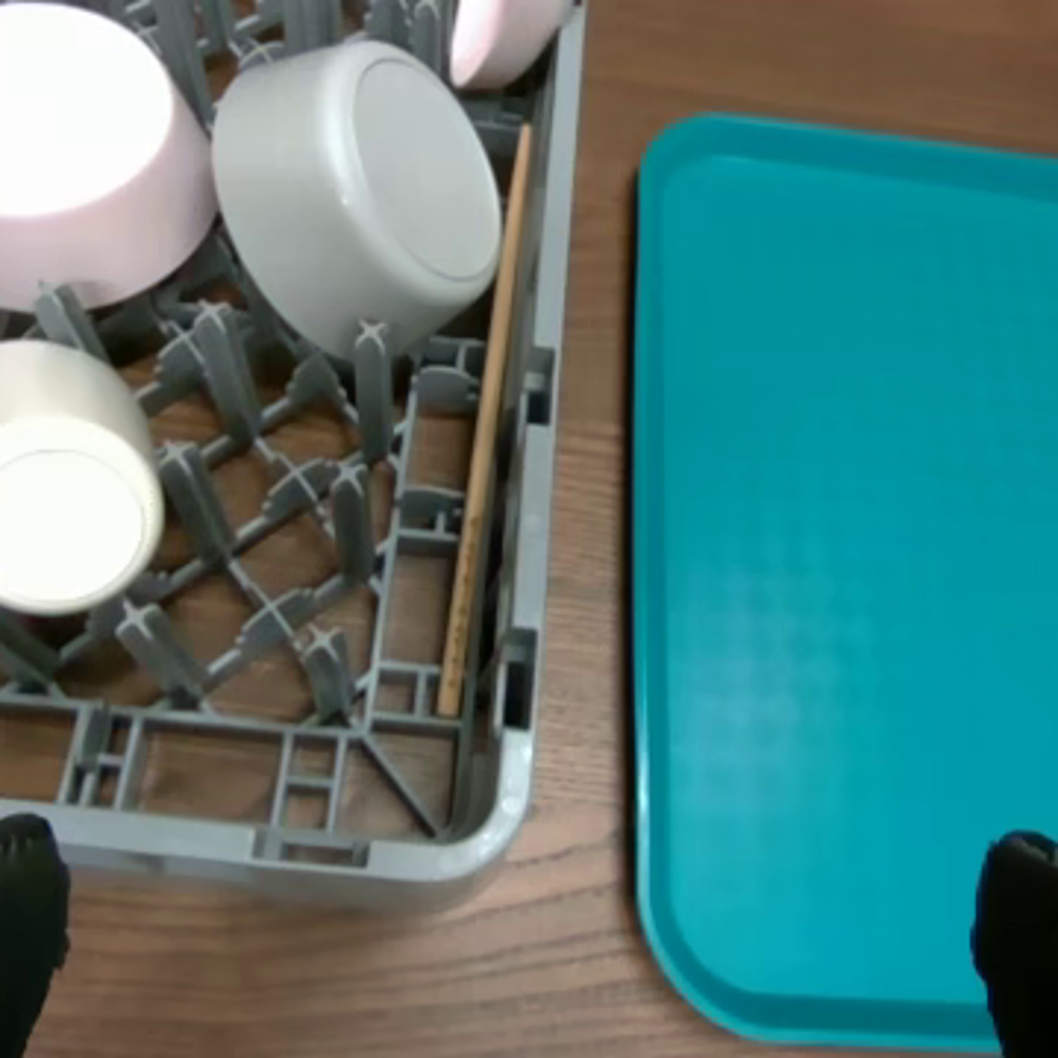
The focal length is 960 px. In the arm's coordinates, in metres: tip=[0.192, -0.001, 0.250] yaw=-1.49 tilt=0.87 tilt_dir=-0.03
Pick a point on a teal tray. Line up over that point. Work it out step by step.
Teal tray: at (983, 642)
Where the gripper would land: (420, 920)
Error right in the picture: about 0.227 m
Error up in the picture: about 0.111 m
Picture right, in the arm's axes = (cos(yaw), sin(yaw)) = (cos(-1.49), sin(-1.49)) = (0.081, -0.997)
Picture up, in the arm's axes = (-sin(yaw), cos(yaw)) = (0.997, 0.081)
Move = error right * picture right + error up * picture up = 0.227 * (0.081, -0.997) + 0.111 * (0.997, 0.081) = (0.129, -0.217) m
Target = tip + move = (0.192, -0.001) + (0.129, -0.217) = (0.321, -0.218) m
Length of the move = sqrt(0.129^2 + (-0.217)^2) = 0.252 m
Already lined up (within 0.02 m)? 0.252 >= 0.02, so no
